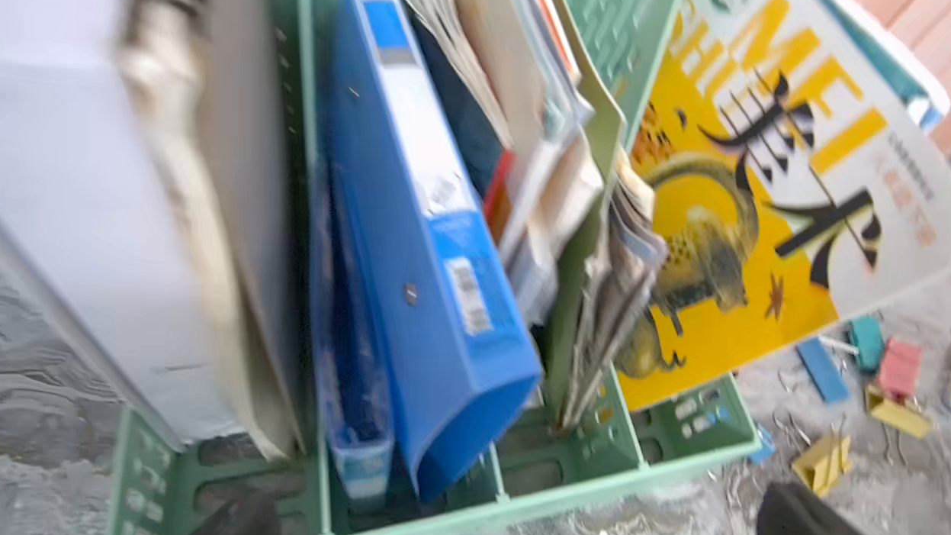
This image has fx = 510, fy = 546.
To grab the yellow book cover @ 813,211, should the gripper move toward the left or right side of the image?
right
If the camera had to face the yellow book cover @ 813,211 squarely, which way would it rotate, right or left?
right
